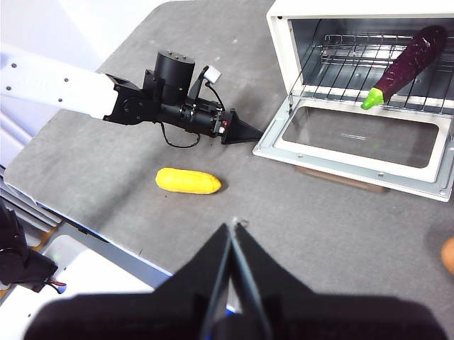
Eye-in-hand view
**Question:** How wide is the eggplant at 428,42 from the gripper's point of view? Tell me briefly.
**Answer:** 37 mm

**Question:** Quick question, how long is the eggplant at 428,42? Tell me briefly.
**Answer:** 144 mm.

